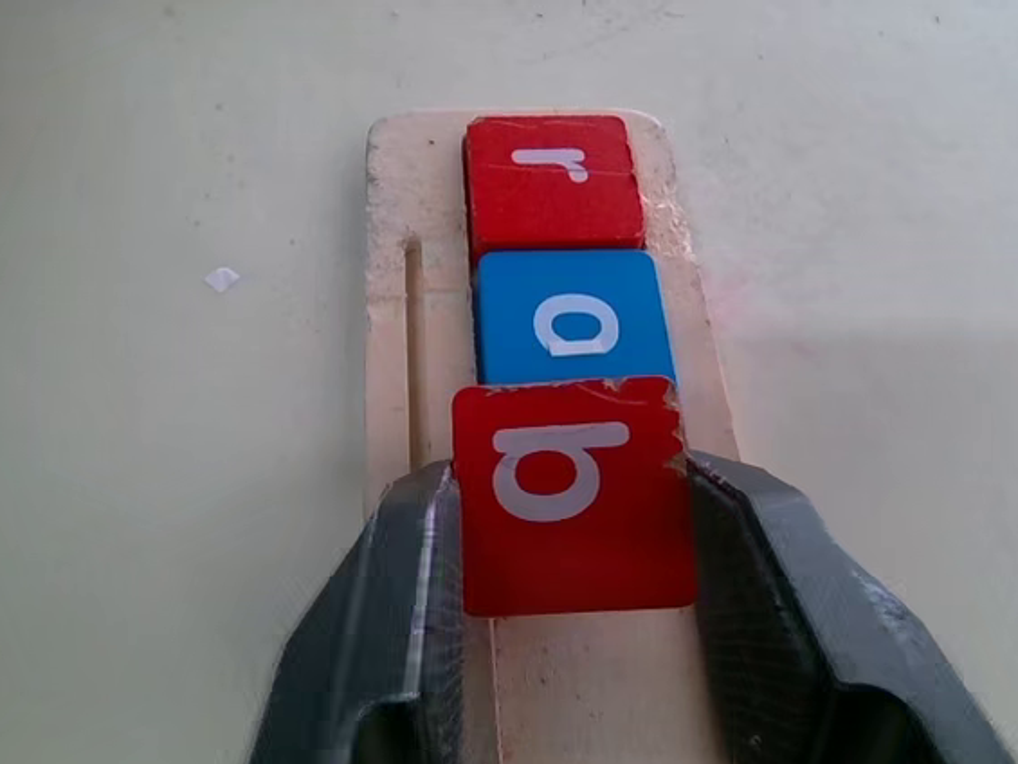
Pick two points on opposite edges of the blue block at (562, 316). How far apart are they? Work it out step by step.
Real span ≈ 3.2 cm
Edge pixels: (476, 319), (663, 313)
Span in pixels = √((663 - 476)² + (319 - 313)²) = 187 px
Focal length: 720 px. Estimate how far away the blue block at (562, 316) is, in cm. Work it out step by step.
Depth = focal length × real span / span in pixels = 720 × 3.2 / 187 = 12.3 cm
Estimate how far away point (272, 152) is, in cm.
14.4
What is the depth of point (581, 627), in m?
0.104
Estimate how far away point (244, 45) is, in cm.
15.7
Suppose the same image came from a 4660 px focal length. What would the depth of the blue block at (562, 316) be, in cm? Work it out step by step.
Depth = focal length × real span / span in pixels = 4660 × 3.2 / 187 = 79.7 cm
